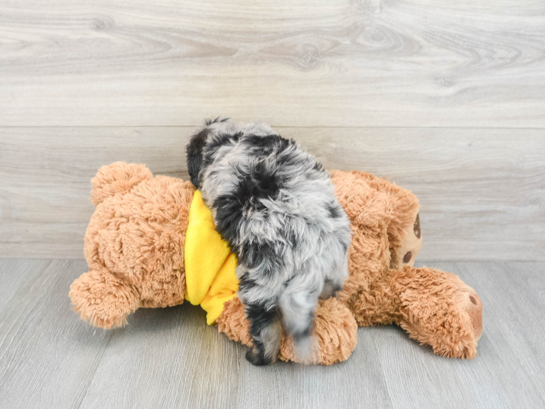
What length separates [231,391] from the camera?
67cm

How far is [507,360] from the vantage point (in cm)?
75

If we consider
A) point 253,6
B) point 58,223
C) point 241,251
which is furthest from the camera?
point 58,223

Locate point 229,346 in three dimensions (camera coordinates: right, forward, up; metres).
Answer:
(-0.08, 0.76, -0.26)

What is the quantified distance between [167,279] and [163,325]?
0.13 metres

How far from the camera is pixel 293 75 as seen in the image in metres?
0.88

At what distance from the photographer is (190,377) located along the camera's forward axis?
2.29 feet

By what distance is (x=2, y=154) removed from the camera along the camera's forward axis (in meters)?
0.94

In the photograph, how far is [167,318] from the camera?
2.76 feet

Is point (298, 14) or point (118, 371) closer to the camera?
point (118, 371)

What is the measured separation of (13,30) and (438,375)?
106cm

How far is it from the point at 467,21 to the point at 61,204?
3.26 ft

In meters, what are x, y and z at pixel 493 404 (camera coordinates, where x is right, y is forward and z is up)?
(0.35, 0.66, -0.32)

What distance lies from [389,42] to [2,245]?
3.39 feet

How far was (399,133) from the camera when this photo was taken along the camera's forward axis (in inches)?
36.4

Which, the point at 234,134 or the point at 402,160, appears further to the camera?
the point at 402,160

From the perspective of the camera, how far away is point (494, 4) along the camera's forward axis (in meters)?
0.85

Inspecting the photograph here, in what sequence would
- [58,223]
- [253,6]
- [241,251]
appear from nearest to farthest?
[241,251] < [253,6] < [58,223]

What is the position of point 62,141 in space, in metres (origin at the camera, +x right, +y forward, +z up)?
(-0.47, 0.93, 0.14)

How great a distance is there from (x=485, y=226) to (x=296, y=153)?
59 cm

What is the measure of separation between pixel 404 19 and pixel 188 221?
598 mm

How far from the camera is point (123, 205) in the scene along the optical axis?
0.76 metres

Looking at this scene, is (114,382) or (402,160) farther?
(402,160)
